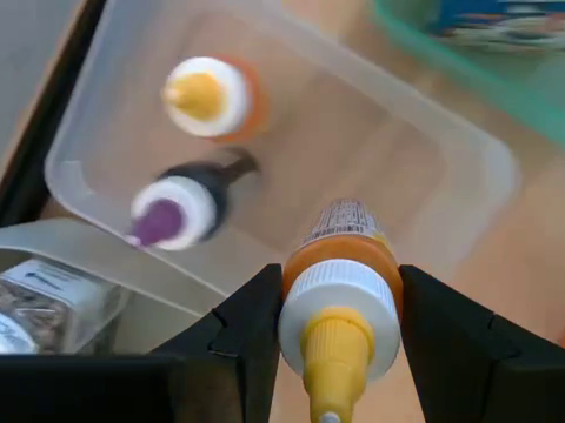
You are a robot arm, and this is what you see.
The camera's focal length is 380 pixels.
**Question:** Q: lateral offset of the white cap near <338, 283> from the end effector's fingertips. [cm]
**Answer:** Left 0.3 centimetres

**Question:** What about the bottle near <340, 315>, within 5.6 centimetres of the jaw tips? (Y/N)
**Answer:** Y

